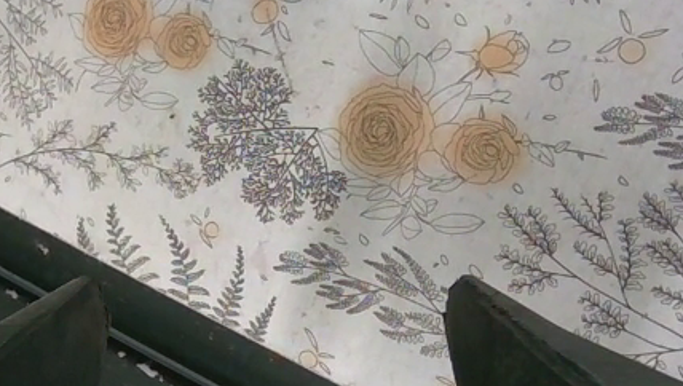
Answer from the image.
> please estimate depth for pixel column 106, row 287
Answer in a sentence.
The camera is separated from pixel column 106, row 287 by 0.340 m.
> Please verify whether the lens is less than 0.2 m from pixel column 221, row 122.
No
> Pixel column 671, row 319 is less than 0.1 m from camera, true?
No
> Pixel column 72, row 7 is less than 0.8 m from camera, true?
Yes
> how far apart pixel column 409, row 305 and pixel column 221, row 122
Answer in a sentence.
The direct distance between pixel column 409, row 305 and pixel column 221, row 122 works out to 0.118 m.
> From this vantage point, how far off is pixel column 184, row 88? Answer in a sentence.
The photo places pixel column 184, row 88 at a depth of 0.322 m.
